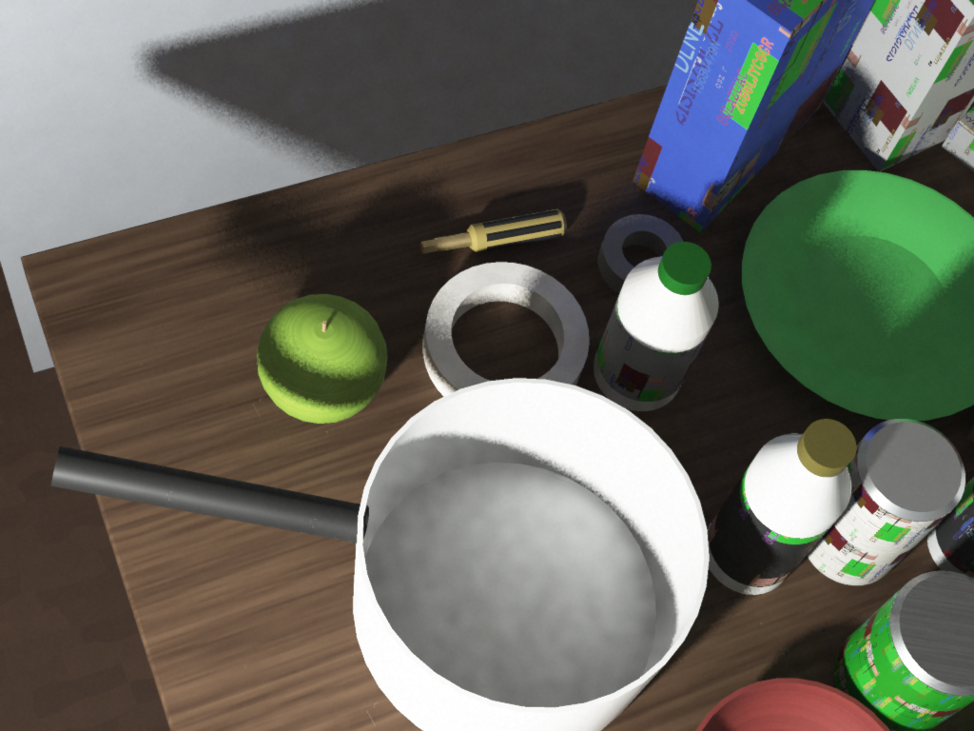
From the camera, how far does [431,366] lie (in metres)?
1.04

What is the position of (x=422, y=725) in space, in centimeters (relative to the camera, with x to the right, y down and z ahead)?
(-3.8, 21.4, 93.3)

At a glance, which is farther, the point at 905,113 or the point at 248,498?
the point at 905,113

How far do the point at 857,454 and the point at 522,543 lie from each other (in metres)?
0.22

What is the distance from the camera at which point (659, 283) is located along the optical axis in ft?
3.13

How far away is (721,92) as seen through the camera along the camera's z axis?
3.308ft

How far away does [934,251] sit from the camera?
3.728 feet

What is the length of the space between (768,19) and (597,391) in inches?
10.72

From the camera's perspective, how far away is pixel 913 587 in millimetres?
902

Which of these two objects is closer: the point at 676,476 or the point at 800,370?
the point at 676,476

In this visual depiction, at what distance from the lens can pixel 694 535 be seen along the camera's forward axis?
910mm

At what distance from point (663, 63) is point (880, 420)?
2.447 feet

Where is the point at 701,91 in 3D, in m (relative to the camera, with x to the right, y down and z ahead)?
(0.140, -0.178, 1.021)

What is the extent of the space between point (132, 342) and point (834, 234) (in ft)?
1.65

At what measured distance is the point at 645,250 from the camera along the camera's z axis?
3.661 ft

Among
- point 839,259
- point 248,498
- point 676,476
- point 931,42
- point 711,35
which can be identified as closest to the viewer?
point 248,498

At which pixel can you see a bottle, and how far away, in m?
(781, 507), 0.898 m

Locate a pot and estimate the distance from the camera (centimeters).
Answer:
(491, 553), 99.3 centimeters

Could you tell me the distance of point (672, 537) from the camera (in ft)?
3.11
